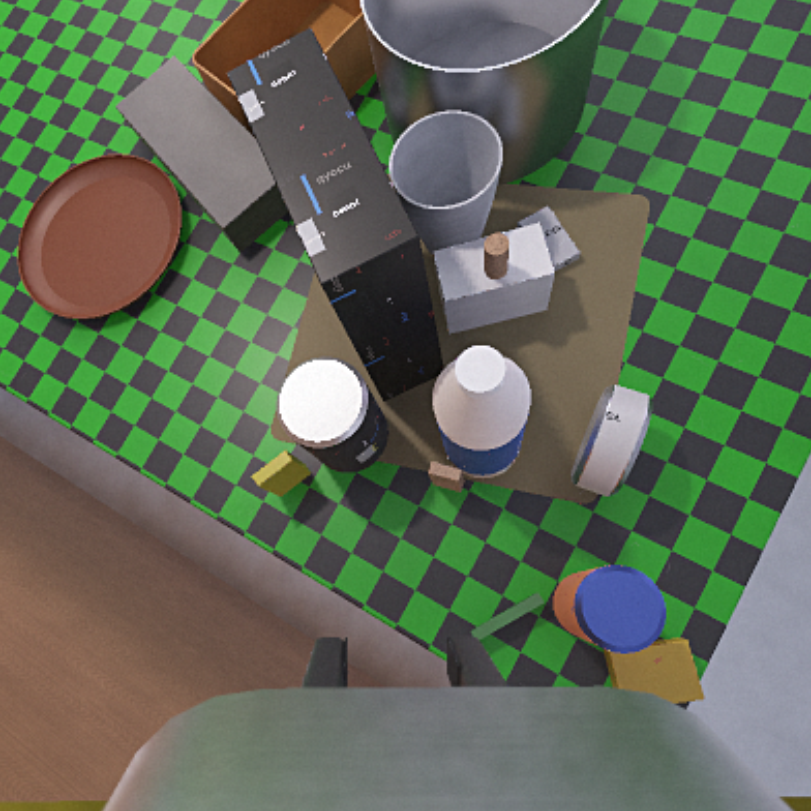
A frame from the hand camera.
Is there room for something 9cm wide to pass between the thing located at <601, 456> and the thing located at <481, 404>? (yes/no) No.
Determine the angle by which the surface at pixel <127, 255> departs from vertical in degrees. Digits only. 90
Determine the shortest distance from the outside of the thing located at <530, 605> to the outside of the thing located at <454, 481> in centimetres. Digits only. 10
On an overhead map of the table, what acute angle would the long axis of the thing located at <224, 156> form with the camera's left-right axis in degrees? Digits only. 50
